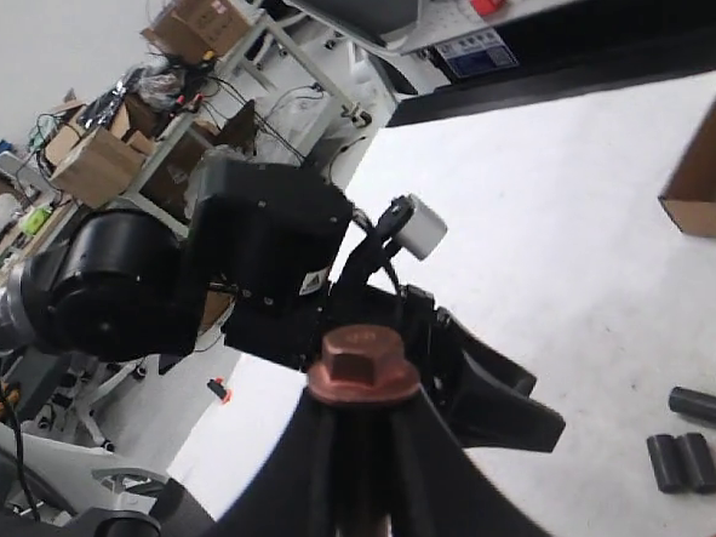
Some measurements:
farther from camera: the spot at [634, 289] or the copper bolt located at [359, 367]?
spot at [634, 289]

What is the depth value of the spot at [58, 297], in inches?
12.1

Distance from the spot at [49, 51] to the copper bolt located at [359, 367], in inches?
170.9

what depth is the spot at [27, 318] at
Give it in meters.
0.333

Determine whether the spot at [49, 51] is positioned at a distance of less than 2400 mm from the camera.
No.

